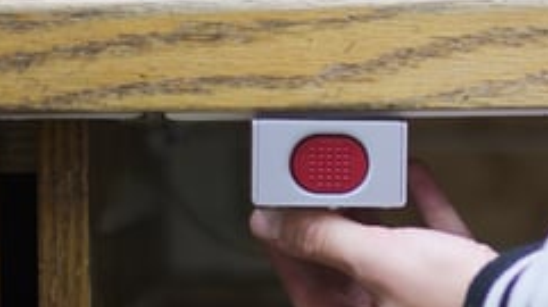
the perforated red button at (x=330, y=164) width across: 3.2 cm
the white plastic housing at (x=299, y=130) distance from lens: 91.0 cm
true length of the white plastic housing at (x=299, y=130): 6.4 cm
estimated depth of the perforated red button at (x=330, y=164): 91.9 cm
